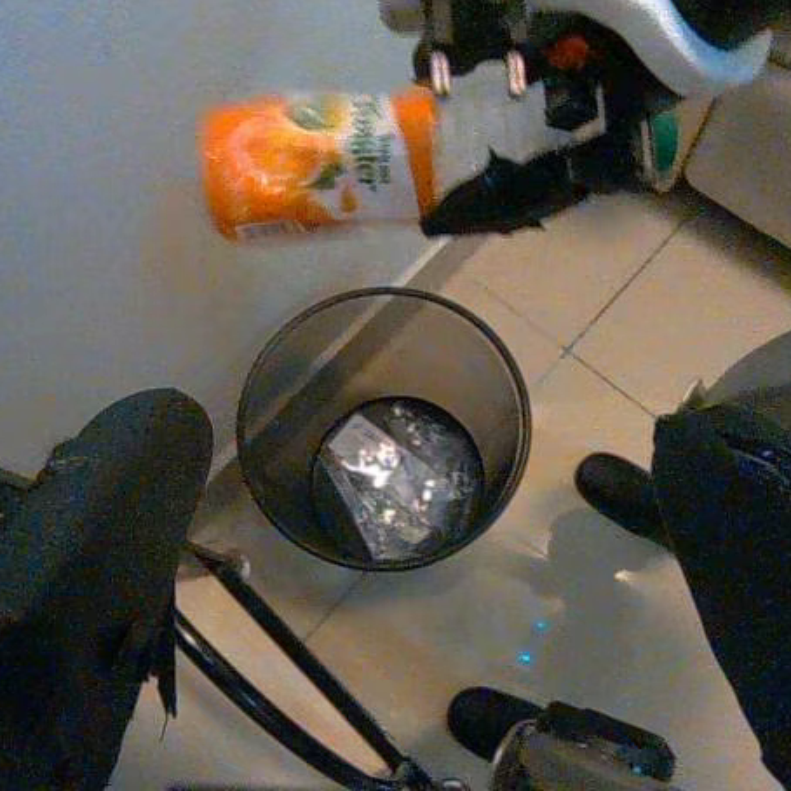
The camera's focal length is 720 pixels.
**Question:** Let's figure out how wide the orange-labelled plastic bottle is.
**Answer:** about 50 mm

**Question:** Could you estimate how far the orange-labelled plastic bottle is from the camera?
**Answer:** about 259 mm

**Question:** Quick question, how long is the orange-labelled plastic bottle?
**Answer:** about 91 mm

